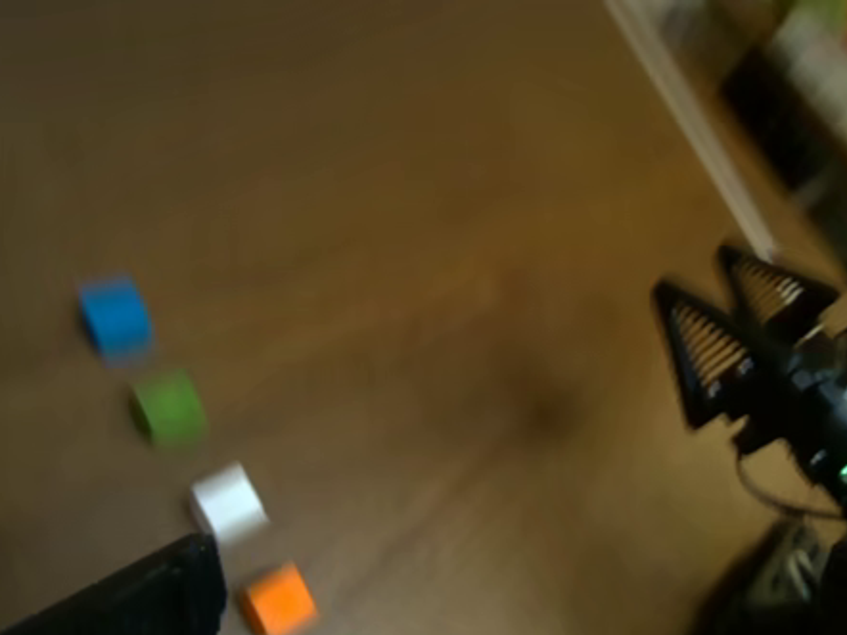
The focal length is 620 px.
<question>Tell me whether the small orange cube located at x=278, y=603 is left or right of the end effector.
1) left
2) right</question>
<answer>1</answer>
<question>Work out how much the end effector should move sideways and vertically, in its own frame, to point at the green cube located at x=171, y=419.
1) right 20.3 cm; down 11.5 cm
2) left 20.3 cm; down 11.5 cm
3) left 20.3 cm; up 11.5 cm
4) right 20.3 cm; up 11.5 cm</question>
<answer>2</answer>
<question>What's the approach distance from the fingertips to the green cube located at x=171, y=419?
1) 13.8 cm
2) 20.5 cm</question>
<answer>2</answer>
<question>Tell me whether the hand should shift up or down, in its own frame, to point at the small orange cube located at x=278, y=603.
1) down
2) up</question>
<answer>1</answer>
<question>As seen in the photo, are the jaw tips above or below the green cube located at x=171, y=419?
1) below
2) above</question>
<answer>1</answer>
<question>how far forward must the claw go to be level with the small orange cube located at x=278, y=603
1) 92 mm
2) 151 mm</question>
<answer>2</answer>
